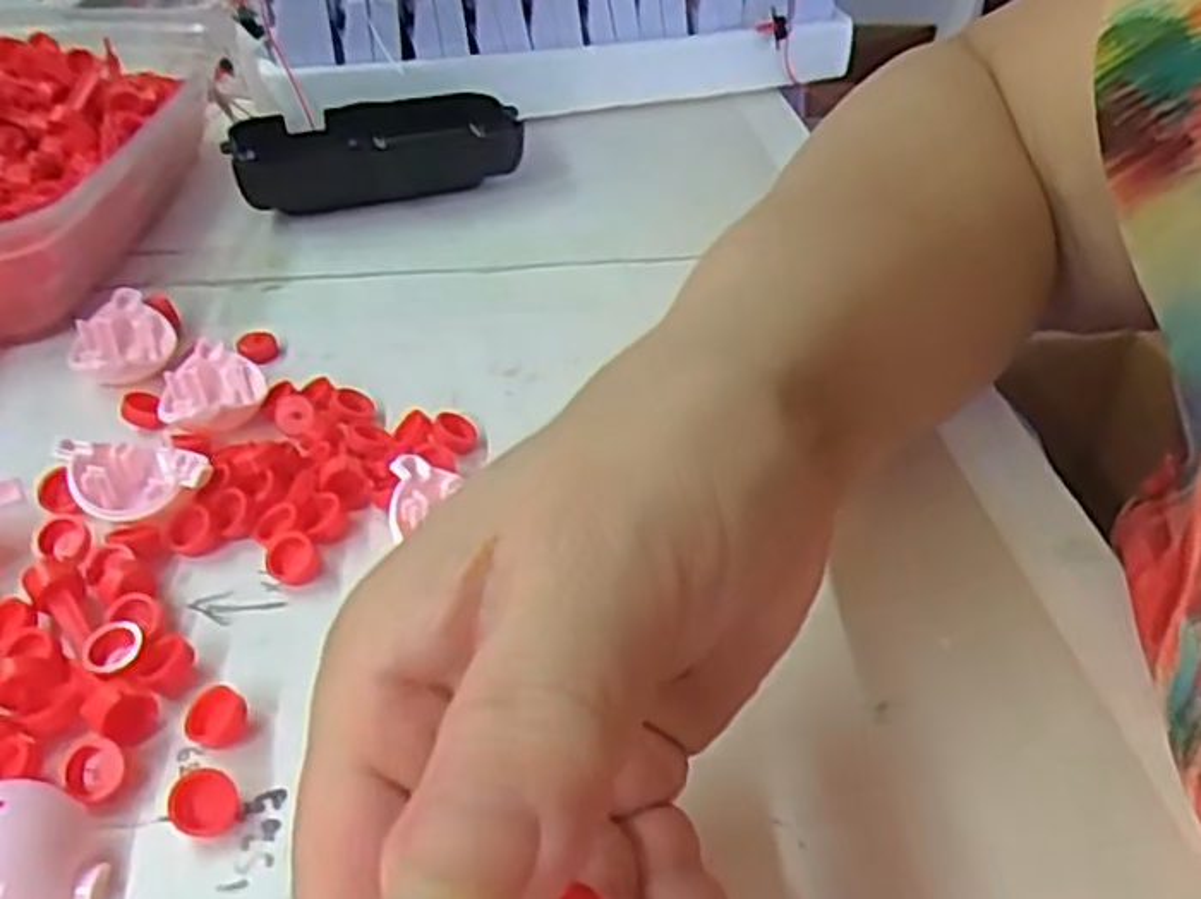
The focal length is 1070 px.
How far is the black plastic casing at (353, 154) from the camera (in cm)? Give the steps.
Endpoints: (232, 172), (525, 133)
Real span: about 11.9 cm
Span in the image = sqrt((525 - 232)^2 + (172 - 133)^2) = 296 px
Distance from the camera = focal length * real span / span in the image = 1070 * 11.9 / 296 = 43.0 cm
